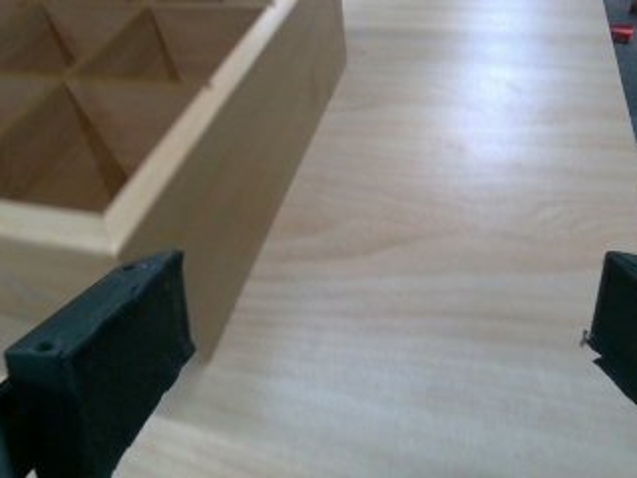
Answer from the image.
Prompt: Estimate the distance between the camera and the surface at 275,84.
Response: Its depth is about 20.4 cm.

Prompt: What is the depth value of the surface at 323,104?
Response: The surface at 323,104 sits about 27.4 cm away.

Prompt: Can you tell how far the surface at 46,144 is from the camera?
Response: 18.8 cm or so.

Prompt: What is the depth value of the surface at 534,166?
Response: Estimated at 22.3 cm.

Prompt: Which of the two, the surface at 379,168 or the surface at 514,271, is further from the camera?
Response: That's the surface at 379,168.

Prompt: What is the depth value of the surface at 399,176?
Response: The depth is 23.3 cm.

